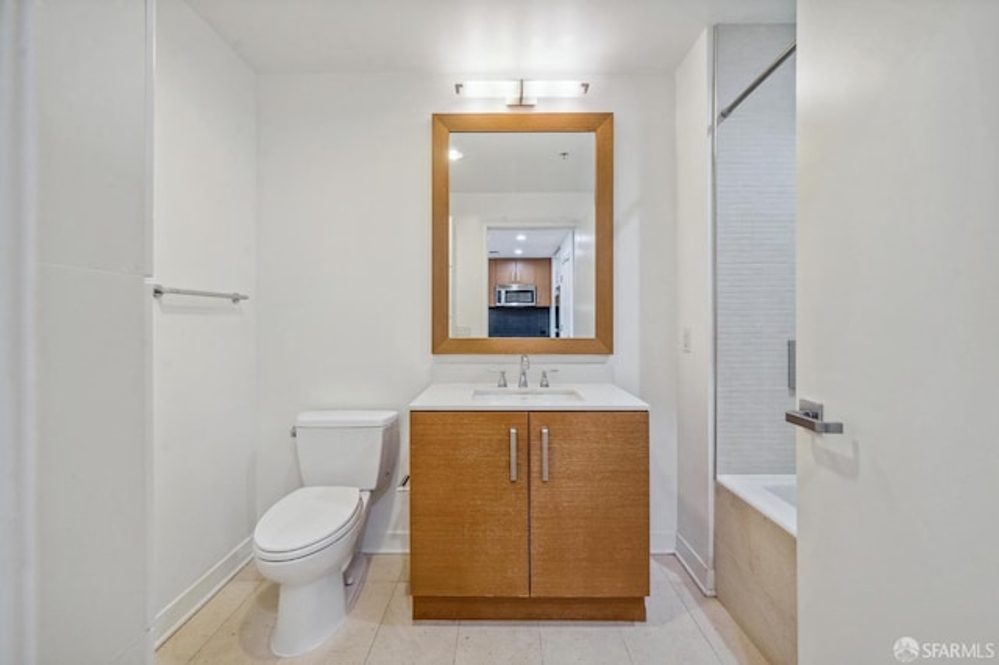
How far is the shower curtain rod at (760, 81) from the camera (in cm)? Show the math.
Edges: (715, 122), (796, 46)
Physical size ≈ 40.9 cm
Size in the image = √((796 - 715)² + (122 - 46)²) = 111 px
Focal length ≈ 480 px
Distance = focal length × physical size / size in the image = 480 × 40.9 / 111 = 176.9 cm
